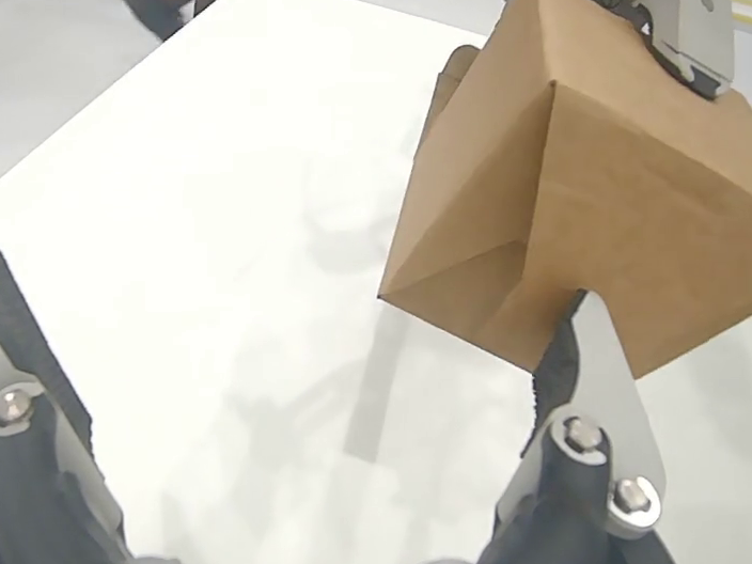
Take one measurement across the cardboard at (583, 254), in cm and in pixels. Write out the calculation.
Real span ≈ 8.7 cm
Edges: (516, 363), (688, 89)
Span in the image = sqrt((688 - 516)^2 + (363 - 89)^2) = 324 px
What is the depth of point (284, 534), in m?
0.25
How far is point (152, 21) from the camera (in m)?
1.79
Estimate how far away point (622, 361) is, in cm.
10.0
